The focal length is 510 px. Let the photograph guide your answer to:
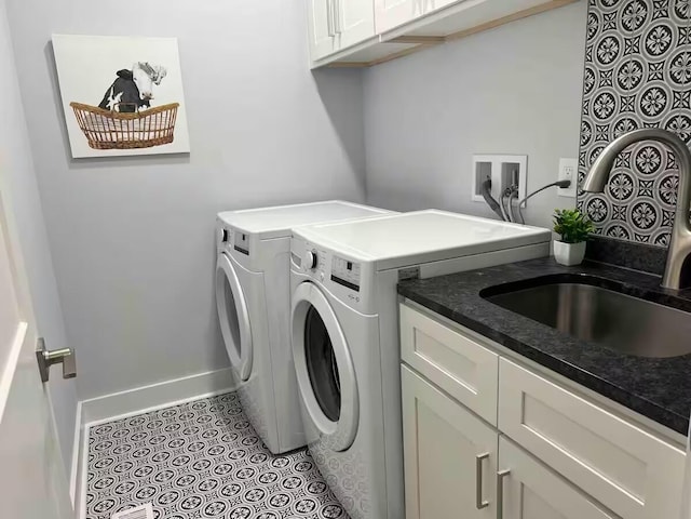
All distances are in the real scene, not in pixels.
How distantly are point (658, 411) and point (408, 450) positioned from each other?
83 centimetres

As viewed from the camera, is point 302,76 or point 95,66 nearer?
point 95,66

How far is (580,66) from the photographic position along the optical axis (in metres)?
1.47

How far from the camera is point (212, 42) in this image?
7.61 feet

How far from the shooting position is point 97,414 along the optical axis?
2420 mm

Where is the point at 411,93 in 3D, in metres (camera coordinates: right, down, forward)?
(0.30, -0.74, 2.27)

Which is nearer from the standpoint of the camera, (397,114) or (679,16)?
(679,16)

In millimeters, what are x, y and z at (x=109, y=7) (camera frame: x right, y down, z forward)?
(-985, -1052, 2127)

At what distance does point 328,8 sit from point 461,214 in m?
1.05

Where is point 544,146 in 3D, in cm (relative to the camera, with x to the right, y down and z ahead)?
(64, -36, 163)

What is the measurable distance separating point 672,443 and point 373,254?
2.63ft

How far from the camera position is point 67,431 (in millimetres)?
1958

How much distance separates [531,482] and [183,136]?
1.99m

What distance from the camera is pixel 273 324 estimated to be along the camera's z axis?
194 cm

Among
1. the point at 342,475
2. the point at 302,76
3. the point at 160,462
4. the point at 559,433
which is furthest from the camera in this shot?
the point at 302,76

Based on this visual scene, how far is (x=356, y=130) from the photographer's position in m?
2.69

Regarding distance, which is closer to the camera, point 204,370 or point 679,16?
point 679,16

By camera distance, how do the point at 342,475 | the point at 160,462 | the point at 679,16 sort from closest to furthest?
the point at 679,16 → the point at 342,475 → the point at 160,462

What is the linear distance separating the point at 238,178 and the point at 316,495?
1453 millimetres

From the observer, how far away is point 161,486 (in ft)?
6.41

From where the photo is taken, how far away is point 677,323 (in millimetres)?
1170

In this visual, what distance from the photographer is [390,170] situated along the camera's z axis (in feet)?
8.31

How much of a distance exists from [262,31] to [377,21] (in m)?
0.80
